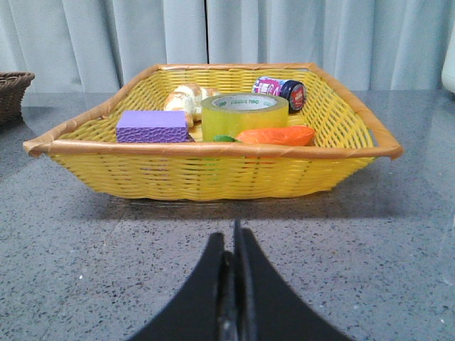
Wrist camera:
the tape at pixel (244,117) forward separation from the fingertips along the gripper's pointing direction - 28.7 cm.
the yellow wicker basket at pixel (213,170) from gripper fingertips - 16.5 cm.
camera range to the purple block at pixel (152,126) - 30.7 cm.
the tape at pixel (244,117) left or right of hand - Right.
